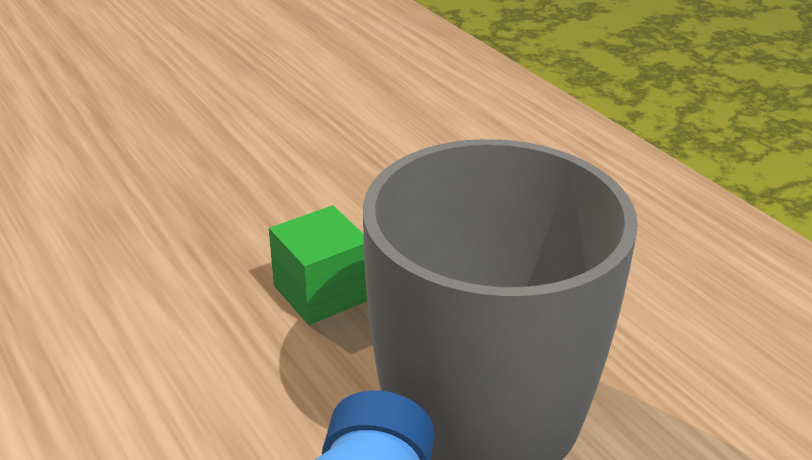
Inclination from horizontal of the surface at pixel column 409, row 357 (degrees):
87°
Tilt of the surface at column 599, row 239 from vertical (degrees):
2°
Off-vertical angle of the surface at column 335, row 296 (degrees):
0°
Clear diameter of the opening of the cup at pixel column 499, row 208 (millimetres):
71 millimeters
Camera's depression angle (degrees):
36°
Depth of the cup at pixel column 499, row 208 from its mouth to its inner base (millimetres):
78 millimeters
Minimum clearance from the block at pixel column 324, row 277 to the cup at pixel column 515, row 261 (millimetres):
32 millimeters
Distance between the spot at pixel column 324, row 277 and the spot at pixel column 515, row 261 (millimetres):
70 millimeters
